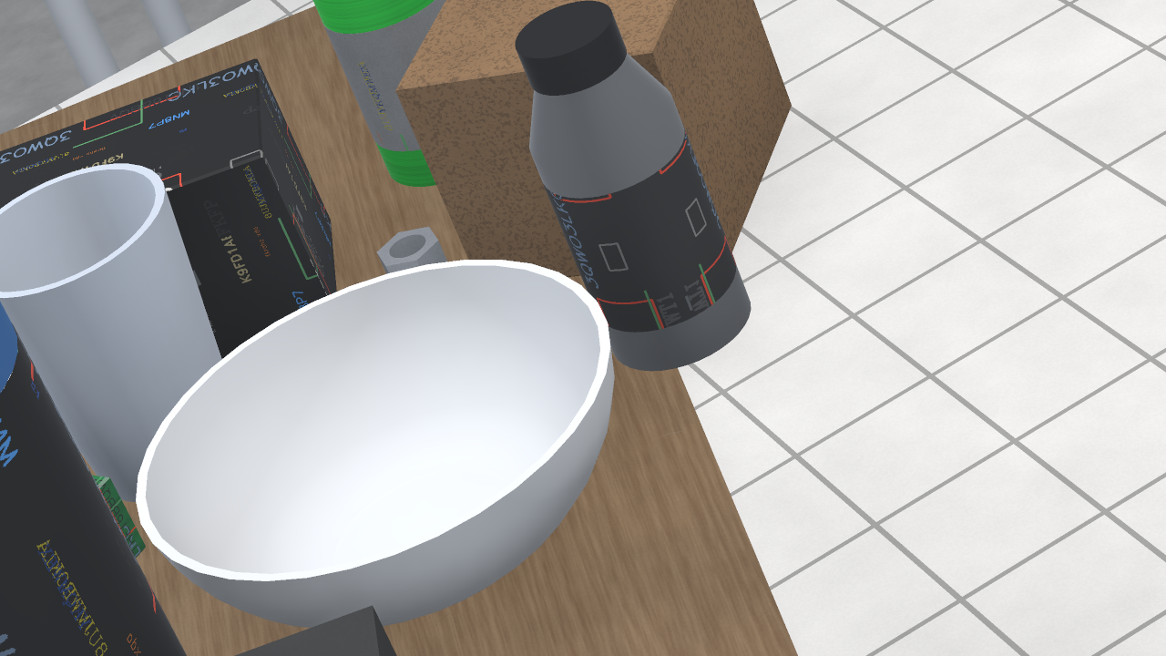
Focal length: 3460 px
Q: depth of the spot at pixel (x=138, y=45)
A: 3229 mm
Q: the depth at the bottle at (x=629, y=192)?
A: 1008 mm
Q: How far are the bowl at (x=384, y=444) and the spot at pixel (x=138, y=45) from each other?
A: 2233 mm
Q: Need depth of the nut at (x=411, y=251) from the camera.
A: 1143 mm
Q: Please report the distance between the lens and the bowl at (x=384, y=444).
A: 1045 mm
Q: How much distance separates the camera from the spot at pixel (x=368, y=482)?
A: 1039 mm
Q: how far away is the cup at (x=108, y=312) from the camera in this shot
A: 1034 mm
